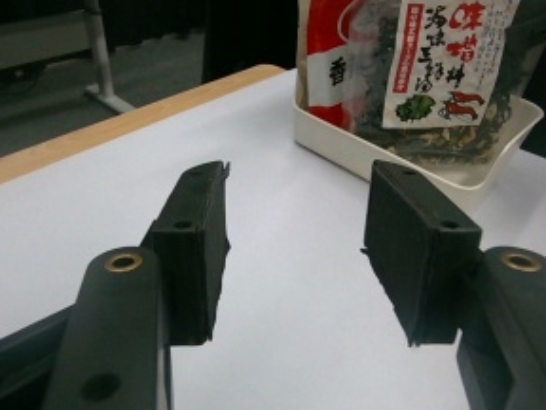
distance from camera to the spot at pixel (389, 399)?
10.4 in
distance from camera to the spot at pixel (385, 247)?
4.0 in
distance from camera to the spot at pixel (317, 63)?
16.2 in
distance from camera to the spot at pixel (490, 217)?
16.6 in
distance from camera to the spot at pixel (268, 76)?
27.3 in
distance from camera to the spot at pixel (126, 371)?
2.0 in
